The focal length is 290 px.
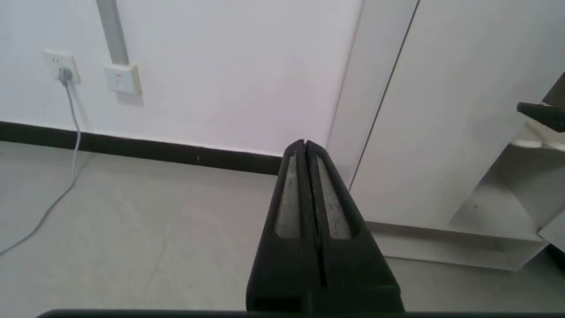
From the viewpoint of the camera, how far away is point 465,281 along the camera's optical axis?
0.604 metres

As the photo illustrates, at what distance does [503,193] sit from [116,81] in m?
0.861

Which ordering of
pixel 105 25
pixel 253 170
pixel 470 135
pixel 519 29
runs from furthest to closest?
pixel 253 170, pixel 105 25, pixel 470 135, pixel 519 29

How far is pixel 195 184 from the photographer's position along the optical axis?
68.5cm

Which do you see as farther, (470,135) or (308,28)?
(308,28)

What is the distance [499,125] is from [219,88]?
19.59 inches

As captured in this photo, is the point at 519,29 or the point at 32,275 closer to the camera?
the point at 519,29

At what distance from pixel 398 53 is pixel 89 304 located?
60.5 centimetres

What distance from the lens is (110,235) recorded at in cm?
57.3

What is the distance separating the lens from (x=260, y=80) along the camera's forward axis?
1.976ft

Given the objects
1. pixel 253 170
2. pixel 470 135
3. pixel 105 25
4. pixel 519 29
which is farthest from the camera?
pixel 253 170

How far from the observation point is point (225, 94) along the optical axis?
62.3cm

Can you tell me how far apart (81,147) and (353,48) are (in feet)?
2.191

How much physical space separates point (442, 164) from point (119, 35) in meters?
0.619

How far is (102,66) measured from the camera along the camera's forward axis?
0.595 meters

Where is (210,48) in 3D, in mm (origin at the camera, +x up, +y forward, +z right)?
(221, 568, -136)

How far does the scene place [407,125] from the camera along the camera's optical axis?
0.398 metres

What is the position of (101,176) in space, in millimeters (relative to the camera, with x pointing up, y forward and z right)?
(-36, 670, -413)

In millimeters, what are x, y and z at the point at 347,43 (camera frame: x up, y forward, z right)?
(225, 554, 129)

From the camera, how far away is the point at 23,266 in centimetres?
51.5

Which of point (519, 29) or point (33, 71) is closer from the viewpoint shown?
point (519, 29)

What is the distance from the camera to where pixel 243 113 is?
64.8 centimetres

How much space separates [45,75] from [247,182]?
49.0 cm
